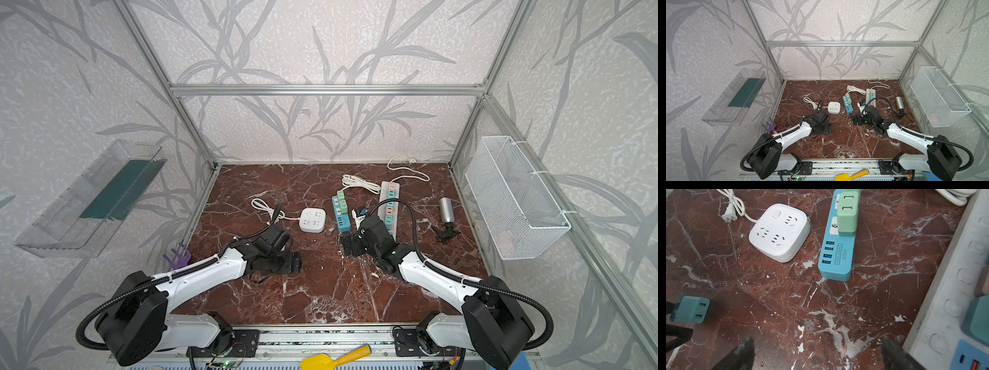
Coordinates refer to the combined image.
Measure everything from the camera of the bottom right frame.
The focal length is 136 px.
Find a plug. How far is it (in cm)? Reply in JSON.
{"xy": [690, 312], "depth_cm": 22.4}
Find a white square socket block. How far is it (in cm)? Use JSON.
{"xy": [779, 232], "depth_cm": 24.7}
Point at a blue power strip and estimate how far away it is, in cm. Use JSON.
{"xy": [836, 257], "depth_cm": 20.4}
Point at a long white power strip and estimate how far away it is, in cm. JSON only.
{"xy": [962, 270], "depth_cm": 16.5}
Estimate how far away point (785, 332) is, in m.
0.209
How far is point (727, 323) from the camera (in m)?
0.234
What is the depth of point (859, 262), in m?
0.227
